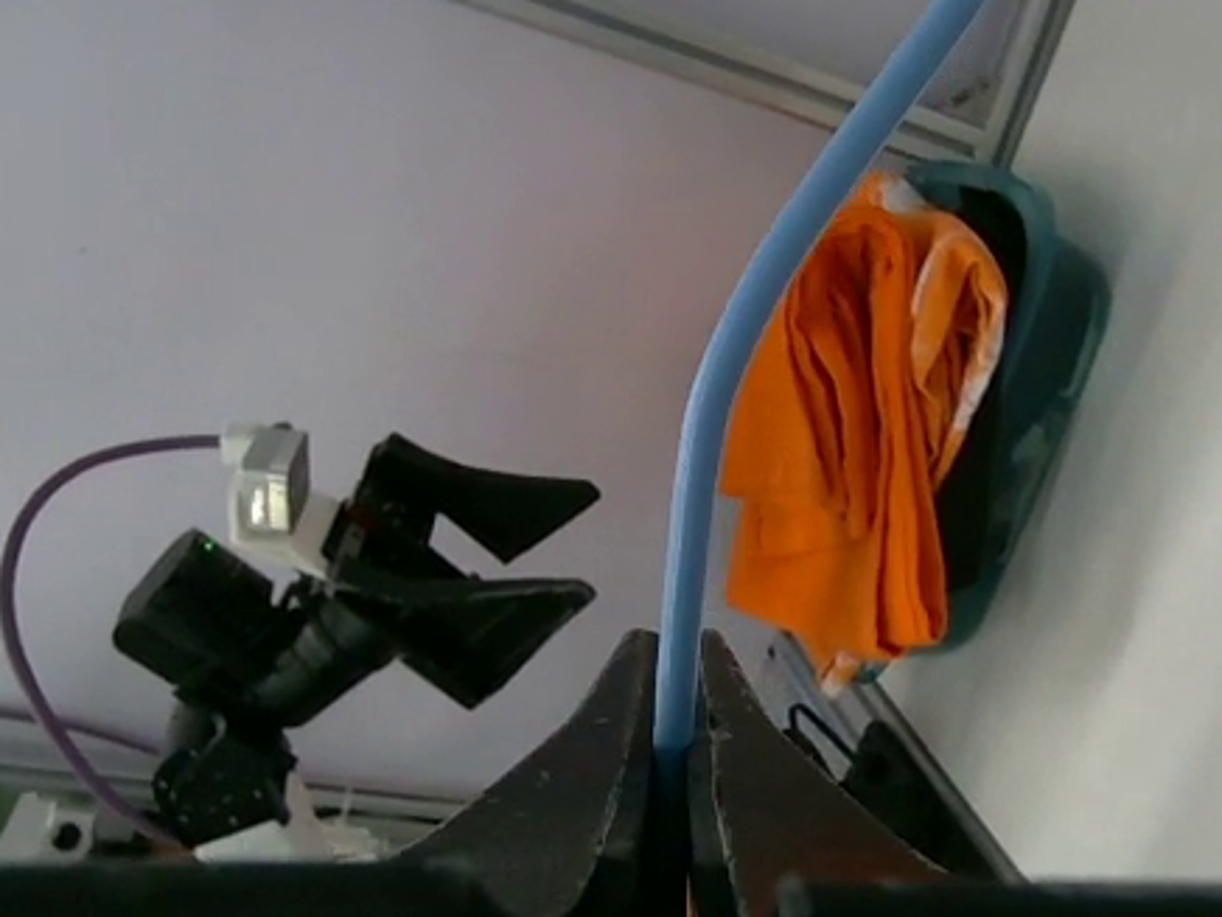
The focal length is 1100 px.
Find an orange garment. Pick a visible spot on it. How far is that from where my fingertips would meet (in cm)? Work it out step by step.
Where the fingertips would meet: at (675, 638), depth ≈ 14.9 cm
Orange garment: at (881, 346), depth ≈ 67.3 cm
Ahead = object depth - fingertip depth = 67.3 - 14.9 = 52.4 cm
Right of the fingertips ≈ 11.3 cm
Down from the fingertips ≈ -10.7 cm
Total distance = √(ahead² + right² + down²) = √(52.4² + 11.3² + (-10.7)²) = 54.7 cm
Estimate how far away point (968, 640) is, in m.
0.787
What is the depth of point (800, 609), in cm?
79.7
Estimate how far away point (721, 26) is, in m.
0.824
